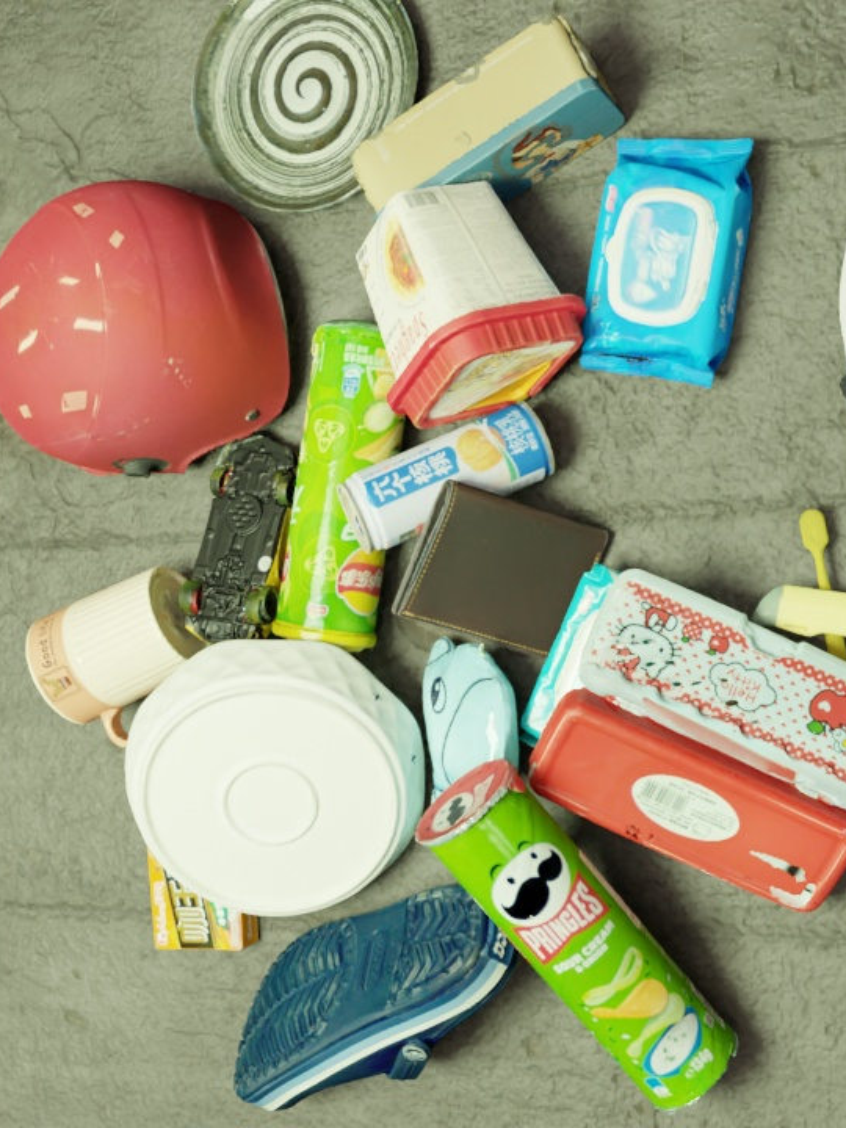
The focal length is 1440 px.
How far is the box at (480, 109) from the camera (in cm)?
93.8
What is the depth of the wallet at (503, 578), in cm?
92.6
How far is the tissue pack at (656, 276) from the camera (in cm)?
91.2
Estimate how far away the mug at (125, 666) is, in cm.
102.9
